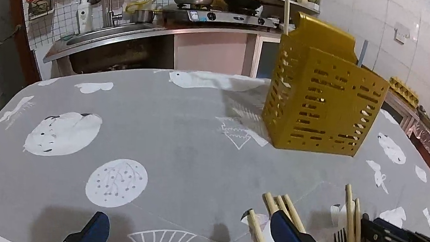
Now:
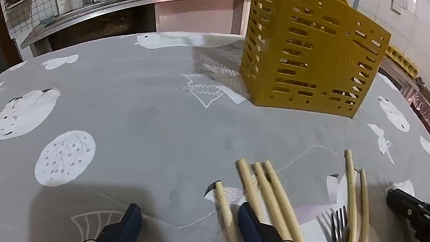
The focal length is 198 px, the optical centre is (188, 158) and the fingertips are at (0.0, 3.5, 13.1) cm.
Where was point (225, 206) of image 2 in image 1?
[257, 227]
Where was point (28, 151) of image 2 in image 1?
[75, 171]
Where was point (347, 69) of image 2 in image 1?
[351, 117]
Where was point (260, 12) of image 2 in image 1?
[285, 69]
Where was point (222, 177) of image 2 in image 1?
[253, 206]
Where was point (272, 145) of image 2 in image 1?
[289, 181]
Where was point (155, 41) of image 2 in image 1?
[187, 80]
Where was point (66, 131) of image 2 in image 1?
[116, 158]
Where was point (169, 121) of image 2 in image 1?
[210, 159]
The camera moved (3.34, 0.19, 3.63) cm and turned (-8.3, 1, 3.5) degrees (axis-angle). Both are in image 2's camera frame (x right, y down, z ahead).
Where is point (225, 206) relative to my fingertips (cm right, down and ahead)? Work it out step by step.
Same point in image 1: (257, 227)
Lens distortion: too large to triangulate
Depth by eye ≈ 12.2 cm
Right of the camera = (x − centre x) × depth / focal length = (225 − 188) × 12.2 / 198 = 2.3 cm
Down from the camera = (y − centre y) × depth / focal length = (206 − 158) × 12.2 / 198 = 3.0 cm
Offset = (right, down, depth) − fingertips = (2.3, 3.0, 12.2) − (0.0, 3.5, 13.1) = (2.3, -0.5, -0.9) cm
Would closing now pinch that exact spot? maybe
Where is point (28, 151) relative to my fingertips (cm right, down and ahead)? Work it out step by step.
Same point in image 1: (75, 171)
Lens distortion: too large to triangulate
Depth by eye ≈ 14.5 cm
Right of the camera ≈ -15.5 cm
Down from the camera ≈ -0.7 cm
Offset = (right, down, depth) − fingertips = (-15.5, -0.7, 14.5) − (0.0, 3.5, 13.1) = (-15.5, -4.2, 1.4) cm
Would closing now pinch that exact spot? no
